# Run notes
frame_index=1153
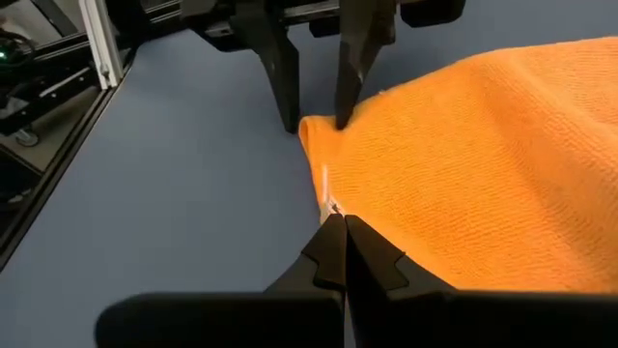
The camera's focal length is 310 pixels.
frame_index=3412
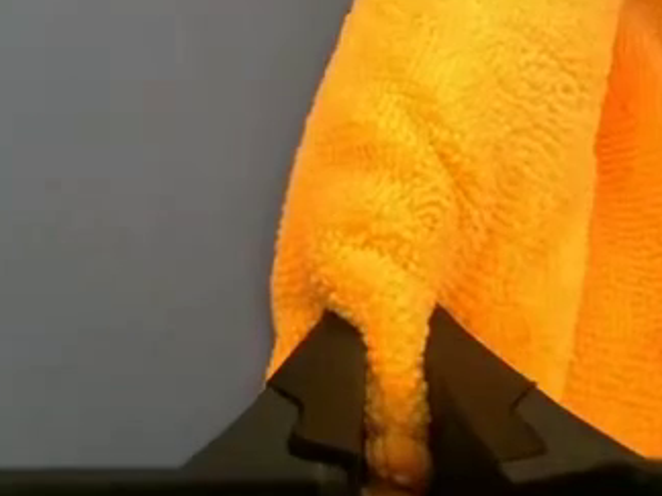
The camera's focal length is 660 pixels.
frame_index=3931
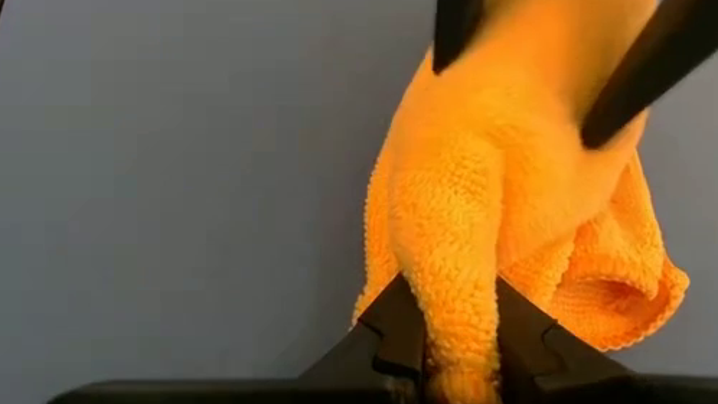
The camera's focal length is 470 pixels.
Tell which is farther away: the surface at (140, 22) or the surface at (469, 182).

the surface at (140, 22)

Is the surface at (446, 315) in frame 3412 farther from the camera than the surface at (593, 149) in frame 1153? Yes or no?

no

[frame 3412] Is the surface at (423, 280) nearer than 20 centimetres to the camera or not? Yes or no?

yes

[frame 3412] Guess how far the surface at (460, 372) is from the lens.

8.1 centimetres

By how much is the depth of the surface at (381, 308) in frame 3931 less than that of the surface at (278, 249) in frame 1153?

9.3 centimetres

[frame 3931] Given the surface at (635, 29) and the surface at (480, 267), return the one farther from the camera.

the surface at (635, 29)

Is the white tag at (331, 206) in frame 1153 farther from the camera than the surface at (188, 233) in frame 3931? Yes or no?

yes

